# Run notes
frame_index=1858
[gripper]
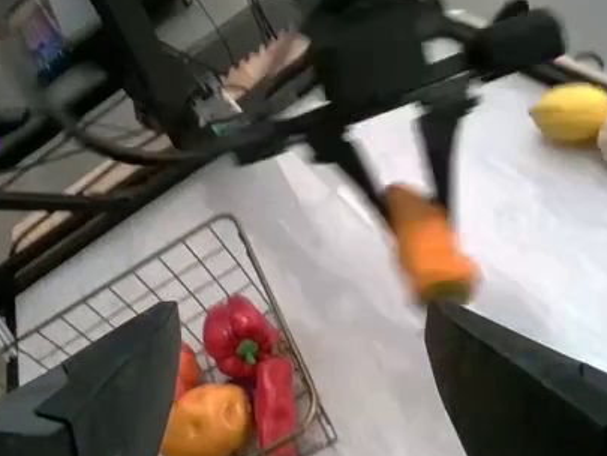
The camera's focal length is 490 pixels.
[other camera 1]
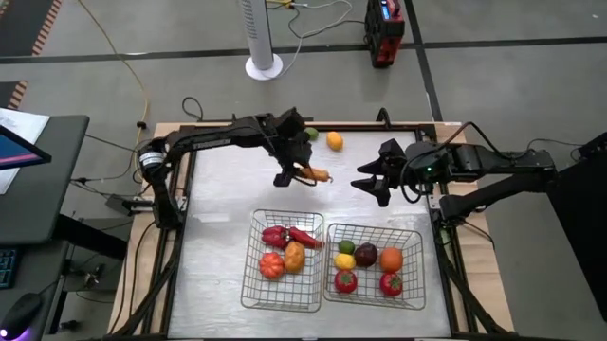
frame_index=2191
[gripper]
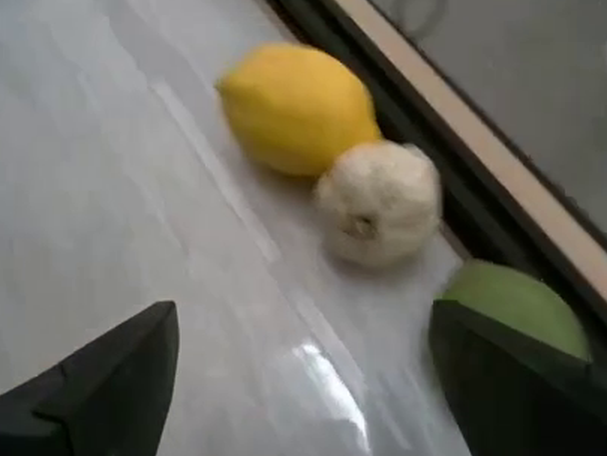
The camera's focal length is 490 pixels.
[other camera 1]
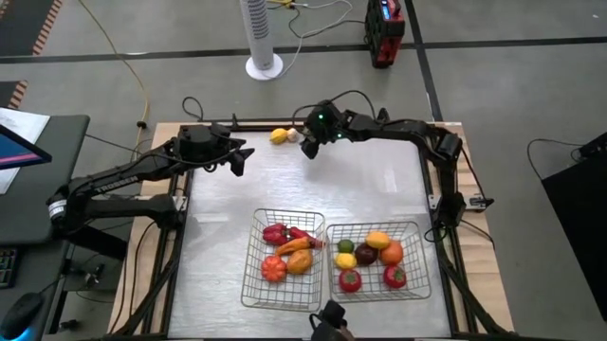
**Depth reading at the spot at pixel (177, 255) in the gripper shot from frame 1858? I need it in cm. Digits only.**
63.3

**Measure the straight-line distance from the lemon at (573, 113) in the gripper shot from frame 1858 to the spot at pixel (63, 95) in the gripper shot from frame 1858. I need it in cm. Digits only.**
86.4

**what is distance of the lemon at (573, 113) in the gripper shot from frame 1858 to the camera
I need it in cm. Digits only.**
49.2

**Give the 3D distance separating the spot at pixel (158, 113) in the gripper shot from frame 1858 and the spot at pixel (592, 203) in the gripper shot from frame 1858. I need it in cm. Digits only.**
51.7

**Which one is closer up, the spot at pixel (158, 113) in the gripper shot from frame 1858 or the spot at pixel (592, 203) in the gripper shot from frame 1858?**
spot at pixel (592, 203) in the gripper shot from frame 1858

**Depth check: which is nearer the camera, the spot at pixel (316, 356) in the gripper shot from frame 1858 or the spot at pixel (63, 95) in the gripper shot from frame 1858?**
spot at pixel (316, 356) in the gripper shot from frame 1858

